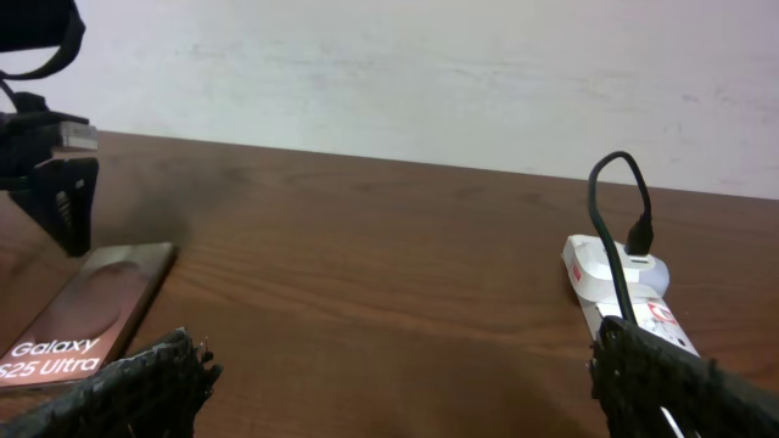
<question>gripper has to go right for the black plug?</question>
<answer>yes</answer>
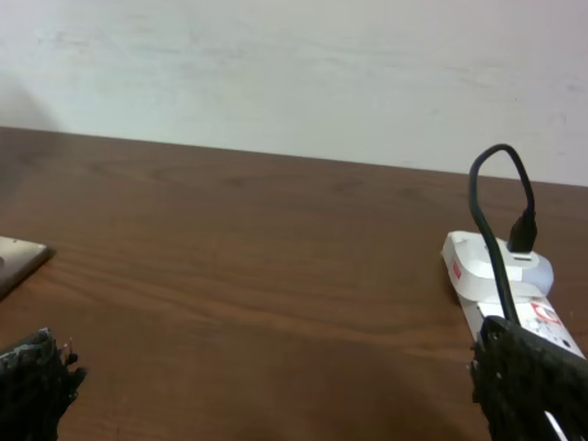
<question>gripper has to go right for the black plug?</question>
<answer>yes</answer>
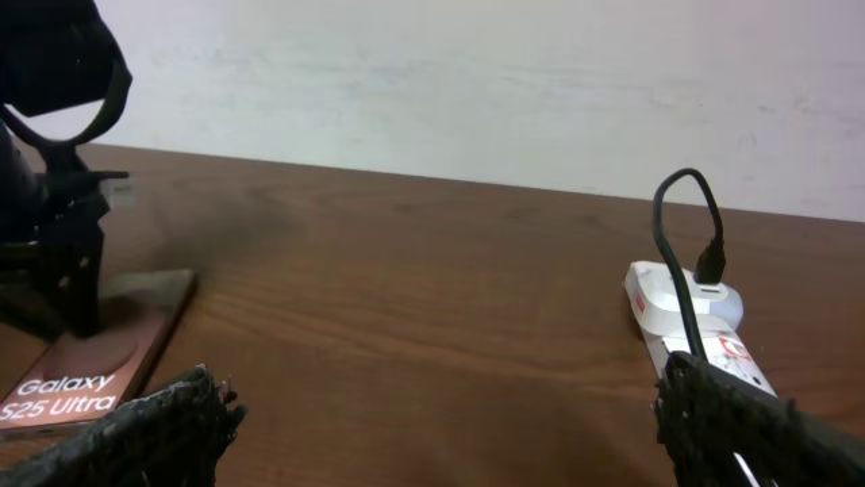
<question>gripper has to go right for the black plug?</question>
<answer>yes</answer>
